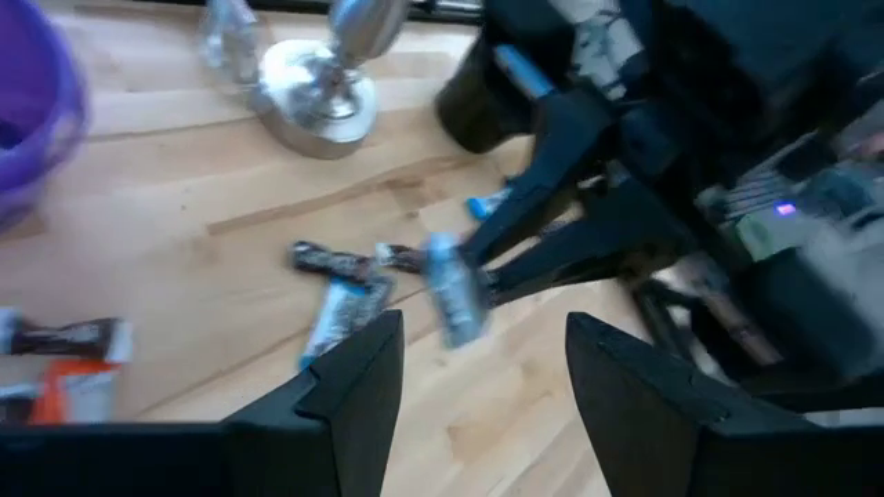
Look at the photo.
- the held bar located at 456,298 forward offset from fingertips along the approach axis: 12 mm.
